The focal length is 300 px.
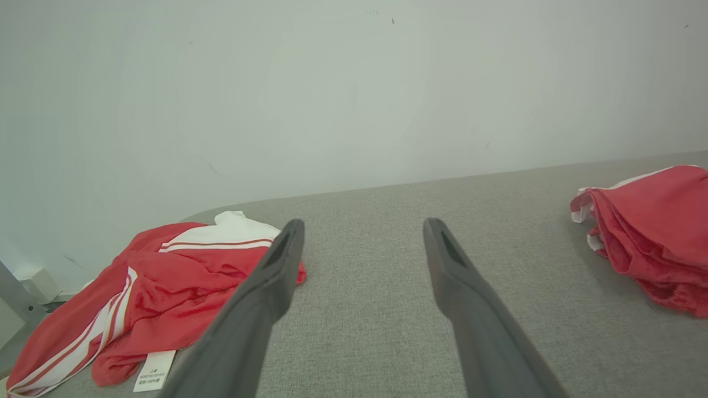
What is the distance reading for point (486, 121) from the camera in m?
0.61

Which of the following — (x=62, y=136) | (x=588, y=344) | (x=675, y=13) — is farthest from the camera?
(x=62, y=136)

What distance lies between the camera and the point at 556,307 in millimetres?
232

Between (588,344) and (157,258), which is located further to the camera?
(157,258)

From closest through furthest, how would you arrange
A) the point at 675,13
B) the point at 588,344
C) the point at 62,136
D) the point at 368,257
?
the point at 588,344, the point at 368,257, the point at 675,13, the point at 62,136

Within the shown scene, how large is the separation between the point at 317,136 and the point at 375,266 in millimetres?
381

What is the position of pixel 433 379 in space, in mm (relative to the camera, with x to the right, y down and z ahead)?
(57, 128, 199)

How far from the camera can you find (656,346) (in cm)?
19.4

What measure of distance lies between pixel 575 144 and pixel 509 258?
19.59 inches

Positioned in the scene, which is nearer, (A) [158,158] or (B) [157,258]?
(B) [157,258]

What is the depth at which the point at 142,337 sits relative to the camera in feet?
0.83

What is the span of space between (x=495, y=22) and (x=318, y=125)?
36.9 centimetres

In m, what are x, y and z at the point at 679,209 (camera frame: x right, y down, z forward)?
(0.283, 0.008, 0.239)

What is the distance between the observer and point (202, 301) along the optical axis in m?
0.29

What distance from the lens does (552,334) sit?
0.21m

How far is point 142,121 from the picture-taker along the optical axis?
0.60 m

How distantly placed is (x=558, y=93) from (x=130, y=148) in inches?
34.41

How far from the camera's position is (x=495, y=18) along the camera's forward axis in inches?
20.98

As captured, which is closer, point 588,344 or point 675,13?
point 588,344

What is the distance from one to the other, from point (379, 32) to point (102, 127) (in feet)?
1.89

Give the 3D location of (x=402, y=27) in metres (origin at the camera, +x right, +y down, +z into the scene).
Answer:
(0.087, -0.302, 0.539)

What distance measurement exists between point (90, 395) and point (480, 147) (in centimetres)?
68.5

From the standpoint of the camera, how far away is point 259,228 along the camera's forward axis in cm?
35.5
